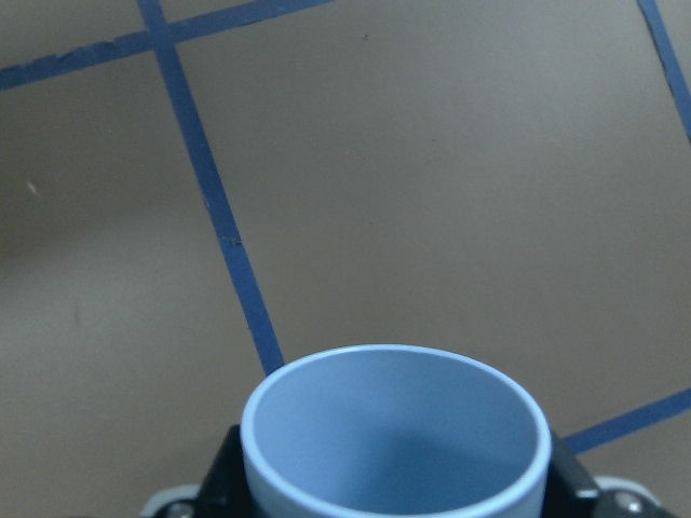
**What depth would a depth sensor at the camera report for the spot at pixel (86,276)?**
About 20.7 cm.

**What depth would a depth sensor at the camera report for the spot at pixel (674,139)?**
About 24.4 cm.

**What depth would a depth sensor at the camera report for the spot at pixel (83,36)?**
About 21.2 cm.

